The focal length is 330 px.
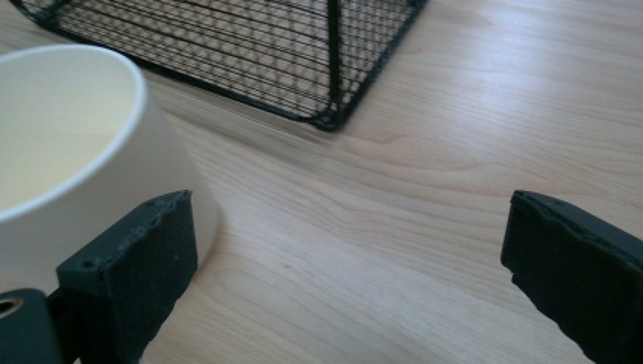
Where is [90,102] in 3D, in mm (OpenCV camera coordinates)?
(-100, -34, 141)

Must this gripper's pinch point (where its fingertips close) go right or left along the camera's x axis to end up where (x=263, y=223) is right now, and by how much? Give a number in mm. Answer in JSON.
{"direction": "left", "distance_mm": 41}

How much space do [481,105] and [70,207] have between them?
0.775 feet

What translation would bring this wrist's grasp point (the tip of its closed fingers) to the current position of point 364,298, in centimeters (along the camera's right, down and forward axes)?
(1.2, 5.0, 4.6)

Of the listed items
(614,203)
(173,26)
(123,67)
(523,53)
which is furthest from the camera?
(173,26)

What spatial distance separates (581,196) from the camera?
0.610 ft

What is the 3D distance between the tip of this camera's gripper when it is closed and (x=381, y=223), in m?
0.075

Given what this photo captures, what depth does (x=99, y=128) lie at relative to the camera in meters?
0.152

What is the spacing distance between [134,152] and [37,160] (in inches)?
3.12

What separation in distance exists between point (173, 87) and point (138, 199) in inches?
6.66

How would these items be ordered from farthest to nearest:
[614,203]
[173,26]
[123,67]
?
[173,26]
[614,203]
[123,67]

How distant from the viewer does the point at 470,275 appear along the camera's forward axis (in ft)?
0.535

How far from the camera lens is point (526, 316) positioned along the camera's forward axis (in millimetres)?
152

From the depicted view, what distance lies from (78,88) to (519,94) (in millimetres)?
262

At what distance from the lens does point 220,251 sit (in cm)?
17.5

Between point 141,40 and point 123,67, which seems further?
point 141,40

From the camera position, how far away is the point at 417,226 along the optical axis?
179mm

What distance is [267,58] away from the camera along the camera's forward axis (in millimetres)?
264

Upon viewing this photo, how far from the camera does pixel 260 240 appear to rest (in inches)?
7.02

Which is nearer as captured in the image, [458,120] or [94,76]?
[94,76]

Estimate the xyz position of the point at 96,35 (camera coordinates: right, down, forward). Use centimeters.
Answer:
(-20.1, -13.1, 29.3)

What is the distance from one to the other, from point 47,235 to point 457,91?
242 millimetres

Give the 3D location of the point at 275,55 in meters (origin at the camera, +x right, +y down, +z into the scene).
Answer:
(-0.036, -0.099, 0.259)

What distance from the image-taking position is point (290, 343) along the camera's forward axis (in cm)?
14.9

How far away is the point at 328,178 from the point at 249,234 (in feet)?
0.186

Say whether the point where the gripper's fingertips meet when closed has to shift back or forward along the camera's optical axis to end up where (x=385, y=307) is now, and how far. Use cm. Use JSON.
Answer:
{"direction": "forward", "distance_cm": 4.4}

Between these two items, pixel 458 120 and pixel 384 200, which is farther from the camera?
pixel 458 120
